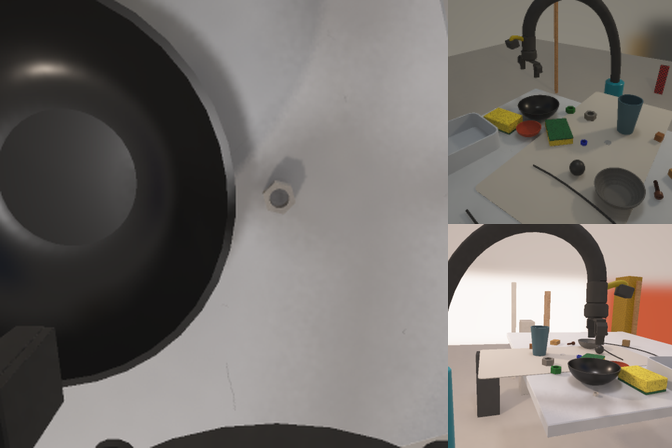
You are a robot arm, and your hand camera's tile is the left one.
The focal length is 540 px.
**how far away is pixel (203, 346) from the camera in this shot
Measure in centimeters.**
about 26.0 cm

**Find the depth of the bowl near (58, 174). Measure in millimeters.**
about 241 mm

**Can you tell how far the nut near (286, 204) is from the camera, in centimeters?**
about 23.6 cm

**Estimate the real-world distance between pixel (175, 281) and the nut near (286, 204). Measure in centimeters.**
about 5.9 cm

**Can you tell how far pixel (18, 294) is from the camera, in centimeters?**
about 24.3 cm

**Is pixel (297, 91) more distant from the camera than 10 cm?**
yes

